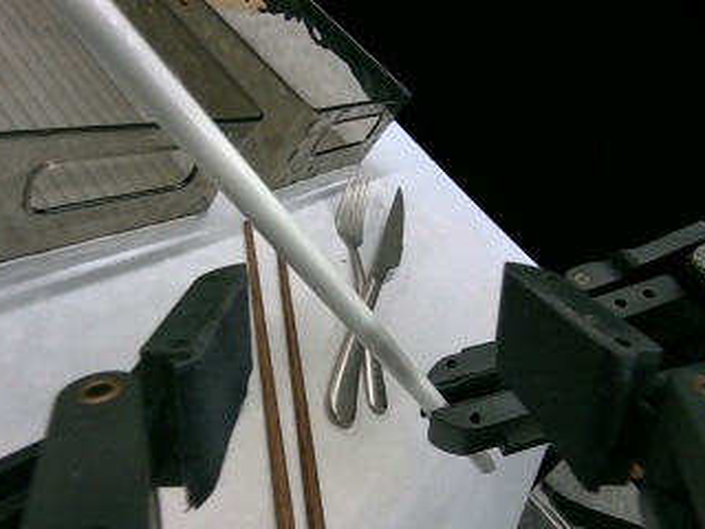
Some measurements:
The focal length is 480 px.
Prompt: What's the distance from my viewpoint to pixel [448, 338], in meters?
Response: 0.357 meters.

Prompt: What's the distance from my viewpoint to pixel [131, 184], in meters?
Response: 0.227 meters.

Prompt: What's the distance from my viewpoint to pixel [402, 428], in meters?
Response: 0.278 meters.

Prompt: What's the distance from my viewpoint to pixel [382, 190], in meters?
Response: 0.439 meters.

